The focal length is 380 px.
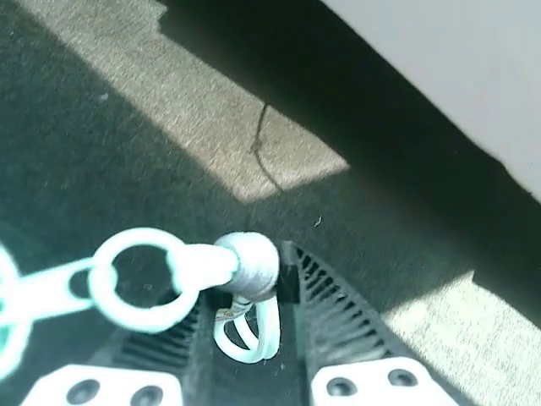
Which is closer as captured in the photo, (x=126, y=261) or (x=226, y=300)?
(x=226, y=300)

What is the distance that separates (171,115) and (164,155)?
32 mm

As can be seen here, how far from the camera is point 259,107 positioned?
0.309 metres

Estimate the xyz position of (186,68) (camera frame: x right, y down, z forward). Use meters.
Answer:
(-0.073, -0.105, 0.299)

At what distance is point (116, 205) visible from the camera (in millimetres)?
272

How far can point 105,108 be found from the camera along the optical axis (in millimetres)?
280

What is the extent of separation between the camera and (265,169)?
30.2cm

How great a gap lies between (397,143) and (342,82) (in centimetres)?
7.2

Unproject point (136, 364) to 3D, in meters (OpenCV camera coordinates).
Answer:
(-0.030, 0.034, 0.079)

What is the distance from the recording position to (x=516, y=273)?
13.34 inches

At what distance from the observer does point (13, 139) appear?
0.854ft

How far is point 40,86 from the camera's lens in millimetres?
271

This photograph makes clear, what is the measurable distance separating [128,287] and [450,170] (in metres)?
0.283

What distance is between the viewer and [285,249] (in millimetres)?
123

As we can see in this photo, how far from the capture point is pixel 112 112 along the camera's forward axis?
28.1 centimetres

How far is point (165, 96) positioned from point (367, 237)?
195 mm

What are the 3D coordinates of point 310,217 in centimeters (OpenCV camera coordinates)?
(2.5, 1.2, 30.5)

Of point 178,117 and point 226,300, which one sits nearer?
point 226,300

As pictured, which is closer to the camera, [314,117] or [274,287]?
[274,287]

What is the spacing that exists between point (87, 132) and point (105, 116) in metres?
0.017

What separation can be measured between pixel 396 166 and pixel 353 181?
1.73 inches
